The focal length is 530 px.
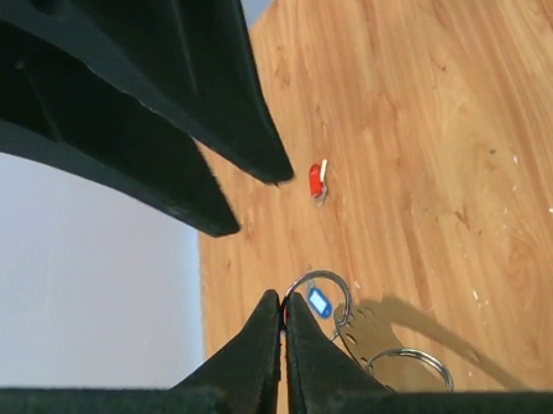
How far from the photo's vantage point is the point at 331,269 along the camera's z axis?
0.638 m

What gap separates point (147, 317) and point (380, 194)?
1.469ft

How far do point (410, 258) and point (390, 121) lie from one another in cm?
16.3

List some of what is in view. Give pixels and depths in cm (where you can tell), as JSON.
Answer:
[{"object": "red-headed key", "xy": [317, 178], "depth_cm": 69.4}, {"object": "keyring", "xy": [347, 295]}]

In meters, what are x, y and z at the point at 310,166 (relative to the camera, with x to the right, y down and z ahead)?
(0.045, -0.053, 0.715)

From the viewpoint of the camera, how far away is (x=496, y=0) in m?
0.522

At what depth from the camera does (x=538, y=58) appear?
47.2 cm

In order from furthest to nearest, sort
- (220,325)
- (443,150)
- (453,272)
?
(220,325) > (443,150) > (453,272)

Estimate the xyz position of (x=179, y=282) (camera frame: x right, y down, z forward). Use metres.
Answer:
(-0.164, 0.129, 0.903)

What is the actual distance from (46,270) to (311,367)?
2.556 feet

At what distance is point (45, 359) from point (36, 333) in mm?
38

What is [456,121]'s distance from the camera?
53.2cm

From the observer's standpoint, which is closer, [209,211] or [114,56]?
[114,56]

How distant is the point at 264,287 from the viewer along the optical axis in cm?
73.9

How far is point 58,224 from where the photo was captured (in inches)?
32.63

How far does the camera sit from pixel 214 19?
173 mm

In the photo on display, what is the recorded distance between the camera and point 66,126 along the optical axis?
17.1cm

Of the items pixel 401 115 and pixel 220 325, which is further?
pixel 220 325
